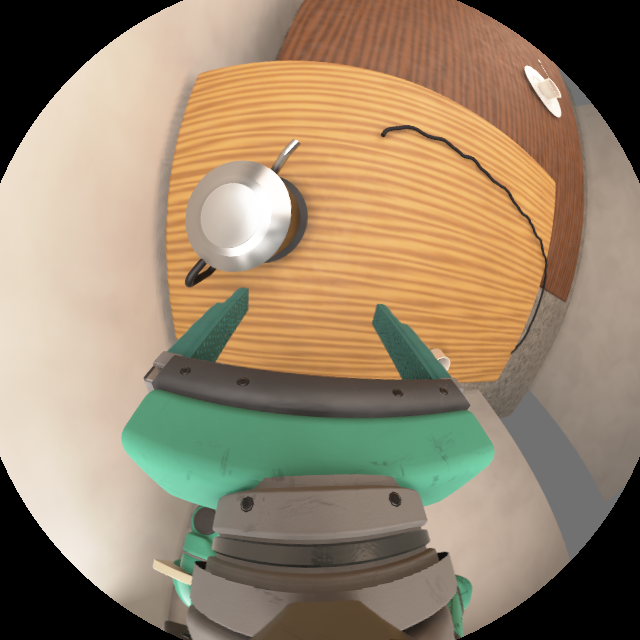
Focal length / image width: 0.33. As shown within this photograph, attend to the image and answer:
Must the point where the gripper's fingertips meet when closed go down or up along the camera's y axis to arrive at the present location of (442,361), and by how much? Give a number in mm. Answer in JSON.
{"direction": "down", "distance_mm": 157}

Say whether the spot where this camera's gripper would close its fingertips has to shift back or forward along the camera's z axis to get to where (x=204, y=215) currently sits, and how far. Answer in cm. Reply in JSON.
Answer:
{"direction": "forward", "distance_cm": 6.1}

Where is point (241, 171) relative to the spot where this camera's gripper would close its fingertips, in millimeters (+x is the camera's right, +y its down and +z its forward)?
(-113, -214, 42)

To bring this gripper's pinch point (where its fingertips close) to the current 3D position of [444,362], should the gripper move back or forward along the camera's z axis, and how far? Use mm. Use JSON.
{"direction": "forward", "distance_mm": 411}

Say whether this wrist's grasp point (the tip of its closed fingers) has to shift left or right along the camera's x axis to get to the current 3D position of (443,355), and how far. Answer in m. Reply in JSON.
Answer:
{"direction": "right", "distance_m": 0.405}

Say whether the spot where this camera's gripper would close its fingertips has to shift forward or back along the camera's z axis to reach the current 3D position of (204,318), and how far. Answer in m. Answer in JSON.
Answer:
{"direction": "back", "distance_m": 0.080}

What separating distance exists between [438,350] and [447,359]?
0.145 feet

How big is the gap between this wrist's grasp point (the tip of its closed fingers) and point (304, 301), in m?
0.355

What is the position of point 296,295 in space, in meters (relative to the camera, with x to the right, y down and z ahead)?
(-0.062, -0.065, 0.552)

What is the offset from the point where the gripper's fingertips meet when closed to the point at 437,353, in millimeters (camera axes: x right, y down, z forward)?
(388, 122, 393)

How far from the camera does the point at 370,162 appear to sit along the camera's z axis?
0.402 meters

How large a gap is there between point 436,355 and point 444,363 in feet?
0.214

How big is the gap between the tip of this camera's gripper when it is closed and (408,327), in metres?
0.094

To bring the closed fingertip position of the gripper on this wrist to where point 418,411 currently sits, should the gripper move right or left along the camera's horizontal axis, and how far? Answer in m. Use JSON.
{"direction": "right", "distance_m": 0.044}

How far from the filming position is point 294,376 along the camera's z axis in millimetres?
77

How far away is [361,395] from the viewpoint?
0.072m

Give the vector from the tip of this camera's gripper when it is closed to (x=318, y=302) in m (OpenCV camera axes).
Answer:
(0.003, -0.033, 0.353)

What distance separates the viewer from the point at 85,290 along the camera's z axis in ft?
0.782

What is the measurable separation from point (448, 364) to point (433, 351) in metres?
0.071

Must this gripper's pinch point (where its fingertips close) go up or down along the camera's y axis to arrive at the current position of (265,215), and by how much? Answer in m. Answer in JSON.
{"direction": "up", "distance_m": 0.143}
